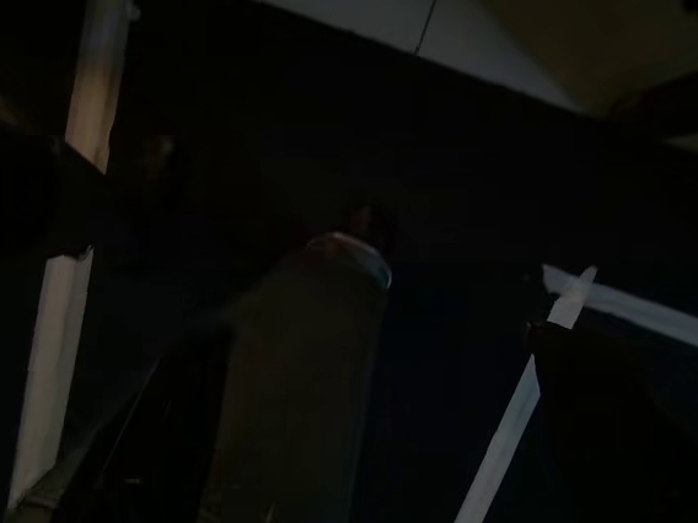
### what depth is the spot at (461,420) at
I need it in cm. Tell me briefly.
The distance from the camera to the spot at (461,420) is 61.6 cm.

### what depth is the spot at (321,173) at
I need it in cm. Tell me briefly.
The distance from the camera to the spot at (321,173) is 58.1 cm.

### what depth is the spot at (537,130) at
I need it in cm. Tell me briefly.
The distance from the camera to the spot at (537,130) is 57.2 cm.

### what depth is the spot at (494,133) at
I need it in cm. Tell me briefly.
The distance from the camera to the spot at (494,133) is 57.2 cm.

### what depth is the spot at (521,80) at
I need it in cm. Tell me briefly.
The distance from the camera to the spot at (521,80) is 56.9 cm.

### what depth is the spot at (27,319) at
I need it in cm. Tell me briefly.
The distance from the camera to the spot at (27,319) is 63.3 cm.

